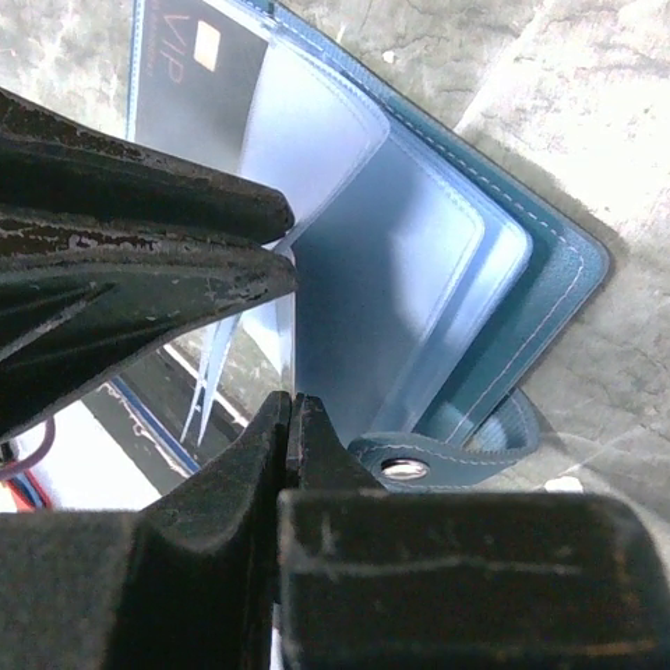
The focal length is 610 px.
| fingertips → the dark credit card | 107 mm |
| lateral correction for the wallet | Right |
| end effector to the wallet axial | 16 mm |
